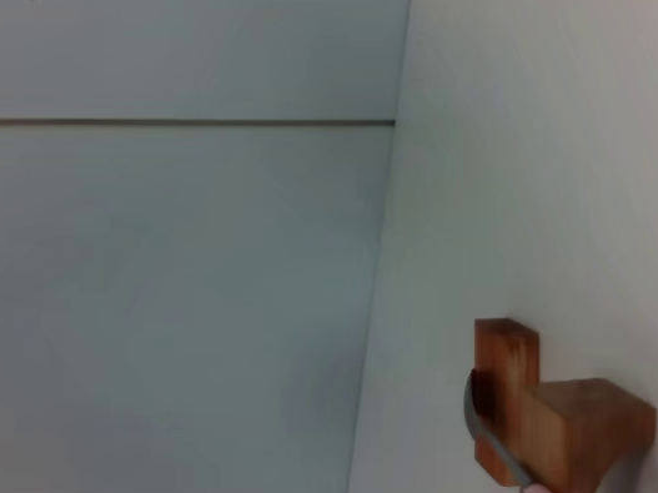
- range the spoon at (496, 443) to the surface at (542, 395): 5.2 centimetres
- how much farther the surface at (522, 318) is than the surface at (542, 395): 7.8 centimetres
- lens-to-spoon at (496, 443) distance: 27.8 centimetres
- distance from the surface at (442, 96) to the surface at (517, 43): 10.0 centimetres
- the surface at (350, 80) to the surface at (440, 325) depth separation: 7.0 centimetres
- line length the surface at (440, 325) to the surface at (335, 454): 27.0 centimetres
- the surface at (517, 43) depth from viewpoint: 31.1 centimetres
